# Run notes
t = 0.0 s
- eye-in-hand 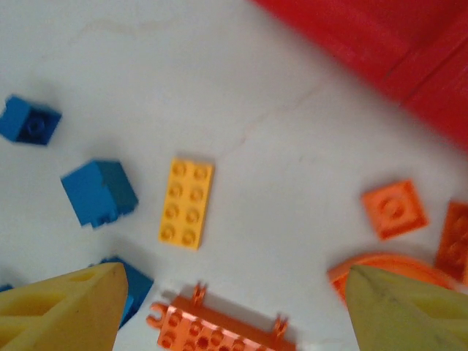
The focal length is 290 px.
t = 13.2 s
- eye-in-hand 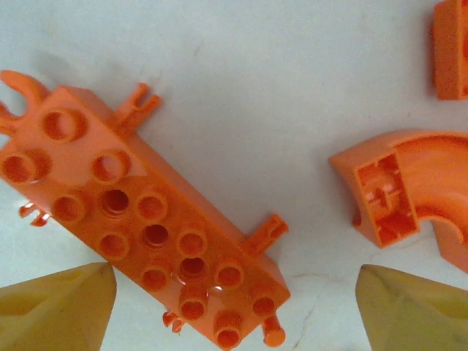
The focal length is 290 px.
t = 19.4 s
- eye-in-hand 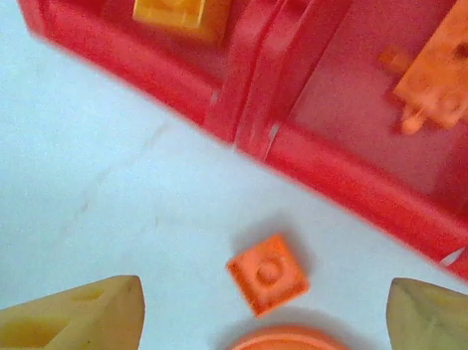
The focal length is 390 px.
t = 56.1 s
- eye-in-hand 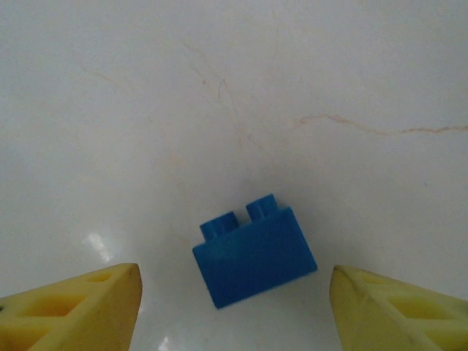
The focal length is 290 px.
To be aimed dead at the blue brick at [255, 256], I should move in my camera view up.
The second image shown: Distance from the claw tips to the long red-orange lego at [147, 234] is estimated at 3 cm.
